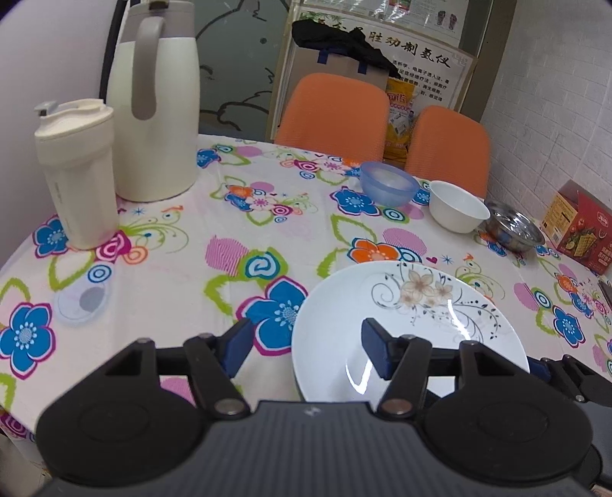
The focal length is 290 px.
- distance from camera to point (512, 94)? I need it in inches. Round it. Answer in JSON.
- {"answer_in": 37}
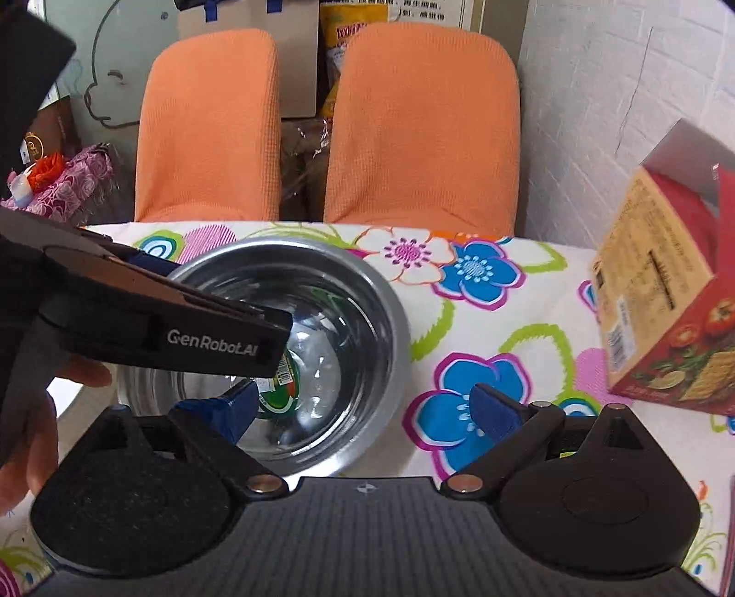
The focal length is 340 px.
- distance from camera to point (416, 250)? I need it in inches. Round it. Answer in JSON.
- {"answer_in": 10}
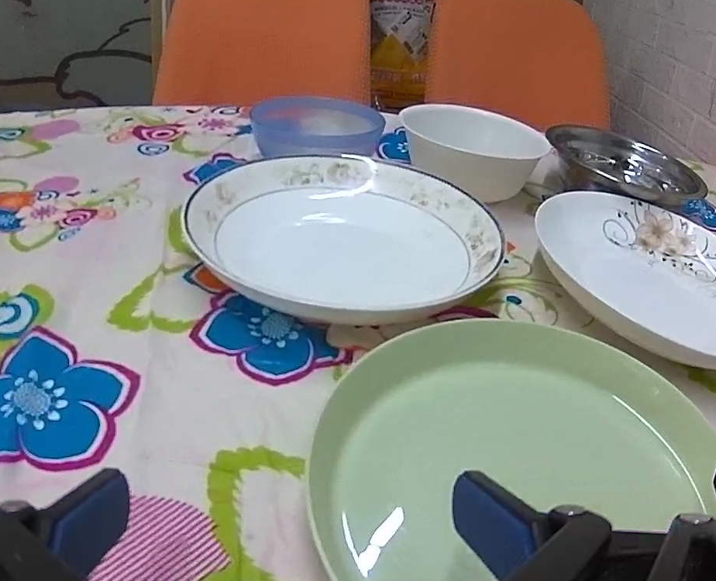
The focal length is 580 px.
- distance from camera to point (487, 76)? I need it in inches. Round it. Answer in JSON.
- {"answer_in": 38}
